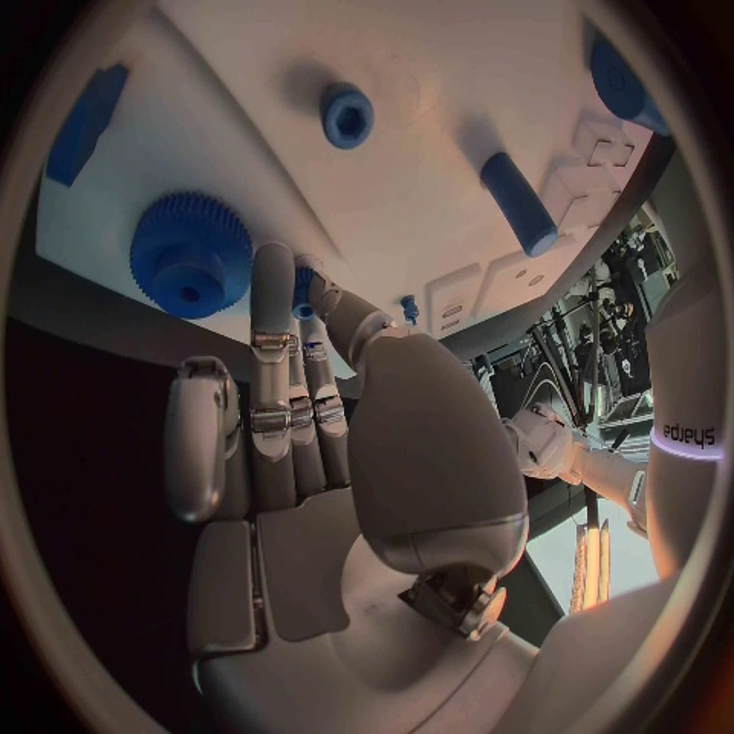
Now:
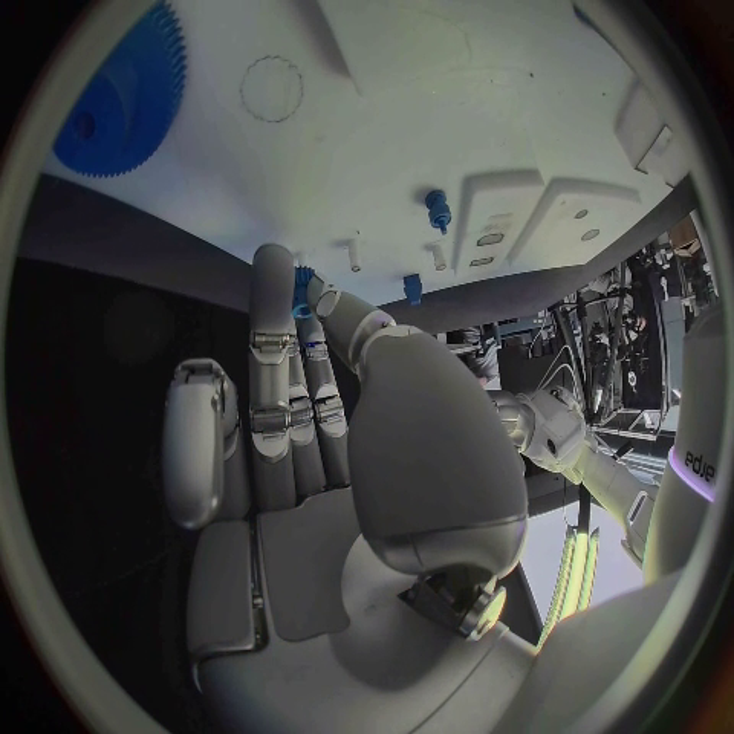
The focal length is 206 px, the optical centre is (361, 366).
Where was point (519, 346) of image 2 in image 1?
[510, 368]
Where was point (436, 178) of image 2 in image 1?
[406, 290]
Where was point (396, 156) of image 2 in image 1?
[378, 287]
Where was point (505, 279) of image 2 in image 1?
[476, 325]
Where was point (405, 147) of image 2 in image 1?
[384, 282]
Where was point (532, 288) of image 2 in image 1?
[504, 323]
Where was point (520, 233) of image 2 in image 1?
[476, 299]
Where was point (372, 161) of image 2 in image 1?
[363, 293]
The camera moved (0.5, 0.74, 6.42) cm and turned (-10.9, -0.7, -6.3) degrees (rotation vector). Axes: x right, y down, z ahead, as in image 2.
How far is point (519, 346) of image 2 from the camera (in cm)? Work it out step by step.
In image 1: (510, 368)
Lens distortion: too large to triangulate
Depth ≈ 122.1 cm
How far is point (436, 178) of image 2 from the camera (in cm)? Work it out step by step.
In image 1: (406, 290)
Lens distortion: too large to triangulate
Depth ≈ 9.6 cm
